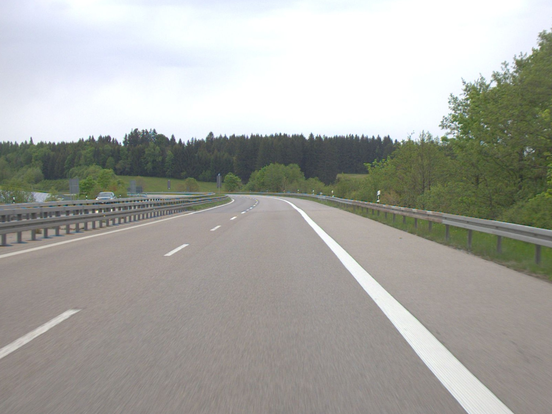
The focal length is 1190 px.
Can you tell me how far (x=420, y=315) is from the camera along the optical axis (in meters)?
14.6

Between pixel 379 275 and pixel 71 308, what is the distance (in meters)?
7.02

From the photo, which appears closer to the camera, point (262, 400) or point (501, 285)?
point (262, 400)

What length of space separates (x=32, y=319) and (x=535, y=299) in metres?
7.06

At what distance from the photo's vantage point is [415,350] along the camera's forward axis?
11387 mm

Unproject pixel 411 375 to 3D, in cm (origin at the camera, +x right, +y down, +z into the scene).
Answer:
(112, 139, 989)

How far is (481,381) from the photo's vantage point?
9537 millimetres

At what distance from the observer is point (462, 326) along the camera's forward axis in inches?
528

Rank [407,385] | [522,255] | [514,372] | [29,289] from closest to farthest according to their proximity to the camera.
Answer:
[407,385]
[514,372]
[29,289]
[522,255]

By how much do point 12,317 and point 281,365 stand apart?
496 centimetres

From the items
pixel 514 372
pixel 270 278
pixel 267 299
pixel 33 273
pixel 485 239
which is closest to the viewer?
pixel 514 372

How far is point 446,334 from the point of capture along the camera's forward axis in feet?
41.2

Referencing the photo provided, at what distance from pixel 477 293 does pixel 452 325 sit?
156 inches

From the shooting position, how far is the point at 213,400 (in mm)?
8642

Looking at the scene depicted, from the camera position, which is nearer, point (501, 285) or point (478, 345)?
point (478, 345)

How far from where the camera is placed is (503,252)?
88.4 ft

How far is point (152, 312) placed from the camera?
14726 millimetres

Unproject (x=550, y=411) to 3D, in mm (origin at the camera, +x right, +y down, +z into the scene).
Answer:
(1900, 1408, 8250)

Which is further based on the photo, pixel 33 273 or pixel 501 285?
pixel 33 273

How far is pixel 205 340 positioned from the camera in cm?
1200

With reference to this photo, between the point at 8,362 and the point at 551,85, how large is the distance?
3245cm

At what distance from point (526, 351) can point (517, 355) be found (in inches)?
13.4

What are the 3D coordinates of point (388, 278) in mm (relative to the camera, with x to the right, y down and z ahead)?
(1869, 1194, 19894)
